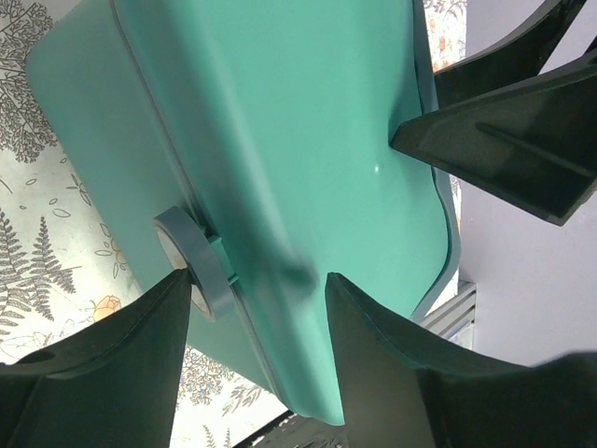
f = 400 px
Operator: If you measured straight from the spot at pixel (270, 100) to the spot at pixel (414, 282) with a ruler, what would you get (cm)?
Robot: They're about 13.1 centimetres apart.
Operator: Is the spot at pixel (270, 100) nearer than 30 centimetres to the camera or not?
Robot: Yep.
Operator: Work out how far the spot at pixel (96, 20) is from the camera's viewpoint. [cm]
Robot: Close to 13.3 centimetres.
